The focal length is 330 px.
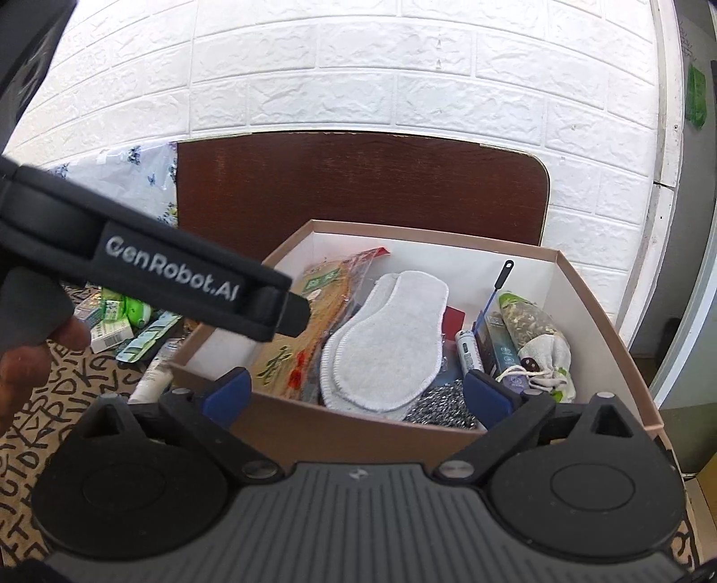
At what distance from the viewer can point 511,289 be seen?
1.165 feet

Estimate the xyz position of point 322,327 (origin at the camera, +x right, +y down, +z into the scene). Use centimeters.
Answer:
(-3.3, 2.2, 27.0)

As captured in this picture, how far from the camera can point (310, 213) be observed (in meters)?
0.368

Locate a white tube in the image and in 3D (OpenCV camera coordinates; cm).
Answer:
(150,385), at (-21.5, 8.6, 28.4)

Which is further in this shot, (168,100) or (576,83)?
(168,100)

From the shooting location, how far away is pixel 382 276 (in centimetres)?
37.0

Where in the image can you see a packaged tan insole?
(287, 345)

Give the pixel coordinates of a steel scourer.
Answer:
(443, 404)

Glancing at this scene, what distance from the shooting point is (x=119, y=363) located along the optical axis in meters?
0.338

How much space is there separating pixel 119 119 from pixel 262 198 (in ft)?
1.150

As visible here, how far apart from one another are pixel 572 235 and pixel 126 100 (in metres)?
0.718

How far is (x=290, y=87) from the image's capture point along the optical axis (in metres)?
0.348

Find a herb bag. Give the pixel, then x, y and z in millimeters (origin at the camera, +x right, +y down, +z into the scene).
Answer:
[528,323], at (159, 22, 295)

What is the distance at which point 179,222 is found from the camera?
1.300 feet

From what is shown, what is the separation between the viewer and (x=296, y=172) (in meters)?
0.352

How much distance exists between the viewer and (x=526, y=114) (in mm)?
326

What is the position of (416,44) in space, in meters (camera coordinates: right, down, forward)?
(0.063, -0.300, 0.306)

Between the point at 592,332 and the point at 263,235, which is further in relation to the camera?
the point at 263,235

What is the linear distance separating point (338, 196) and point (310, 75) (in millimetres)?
164

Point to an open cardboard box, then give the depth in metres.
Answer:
(287,421), 0.164 metres

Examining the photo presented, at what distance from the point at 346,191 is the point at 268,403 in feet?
0.850
